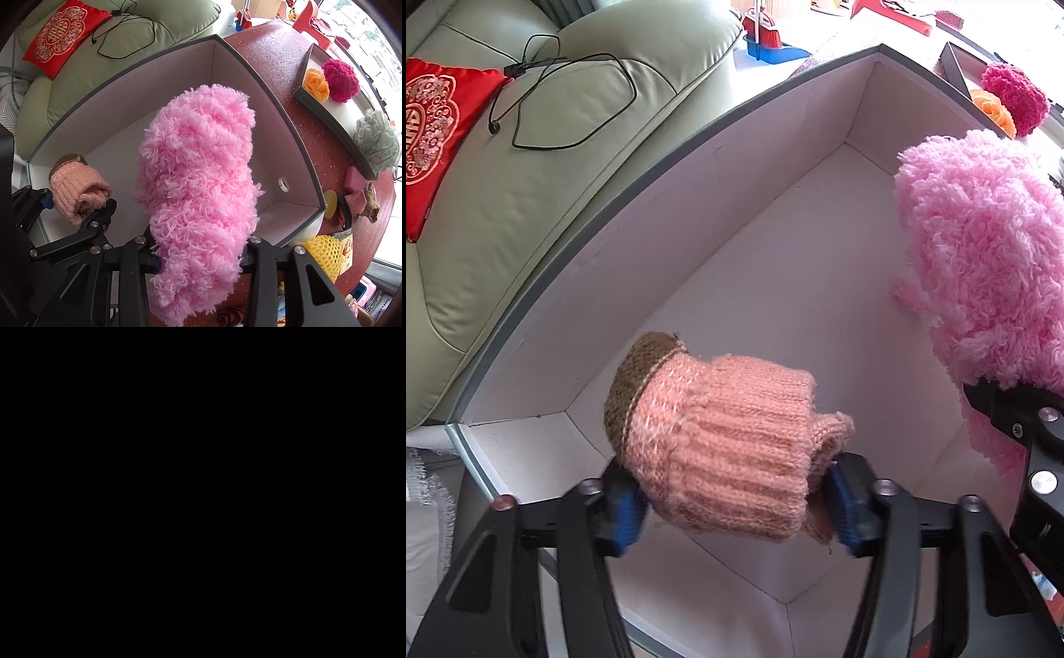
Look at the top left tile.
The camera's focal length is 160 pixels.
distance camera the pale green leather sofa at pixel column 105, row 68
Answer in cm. 33.6 cm
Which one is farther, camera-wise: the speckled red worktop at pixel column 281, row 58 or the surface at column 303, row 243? the speckled red worktop at pixel column 281, row 58
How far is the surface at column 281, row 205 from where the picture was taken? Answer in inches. 6.6 in
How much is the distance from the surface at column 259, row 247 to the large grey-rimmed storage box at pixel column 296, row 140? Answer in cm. 8.9 cm
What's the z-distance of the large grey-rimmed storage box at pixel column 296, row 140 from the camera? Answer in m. 0.106 m
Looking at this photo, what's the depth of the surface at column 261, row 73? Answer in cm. 21.4 cm
